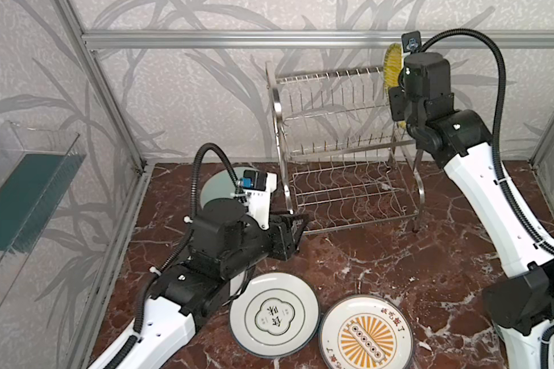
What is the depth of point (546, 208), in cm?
113.9
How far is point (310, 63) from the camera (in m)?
1.041
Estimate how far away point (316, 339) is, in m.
0.874
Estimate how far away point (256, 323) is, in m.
0.915
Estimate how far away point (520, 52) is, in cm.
102.7
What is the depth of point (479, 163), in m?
0.577
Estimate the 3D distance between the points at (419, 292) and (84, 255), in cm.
80.6
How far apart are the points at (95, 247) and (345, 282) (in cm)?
64.0
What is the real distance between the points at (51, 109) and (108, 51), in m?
0.208
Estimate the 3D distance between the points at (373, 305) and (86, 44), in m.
0.882
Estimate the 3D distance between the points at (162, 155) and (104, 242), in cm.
31.1
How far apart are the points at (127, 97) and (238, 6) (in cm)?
40.6
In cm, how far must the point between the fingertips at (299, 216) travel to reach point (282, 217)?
8.4
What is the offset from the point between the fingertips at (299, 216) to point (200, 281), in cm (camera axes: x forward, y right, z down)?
-20.0, -12.2, 7.8
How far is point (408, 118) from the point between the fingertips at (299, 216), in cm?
25.6
